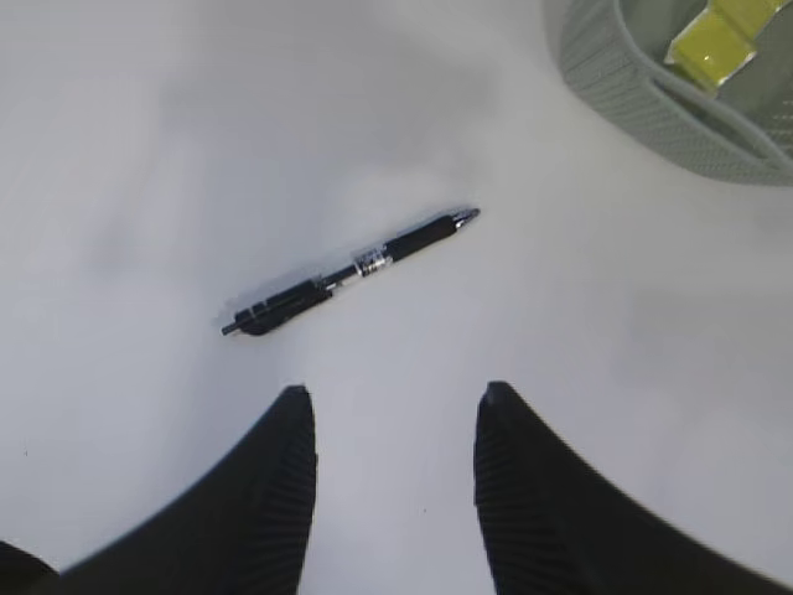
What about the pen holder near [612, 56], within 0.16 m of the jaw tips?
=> No.
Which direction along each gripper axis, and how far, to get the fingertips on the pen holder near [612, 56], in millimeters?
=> right by 97, then up by 50, then forward by 174
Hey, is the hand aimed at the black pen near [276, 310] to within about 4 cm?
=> No.
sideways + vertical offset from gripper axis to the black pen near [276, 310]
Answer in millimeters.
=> left by 56, then down by 70
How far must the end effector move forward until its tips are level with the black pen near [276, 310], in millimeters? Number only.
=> 173
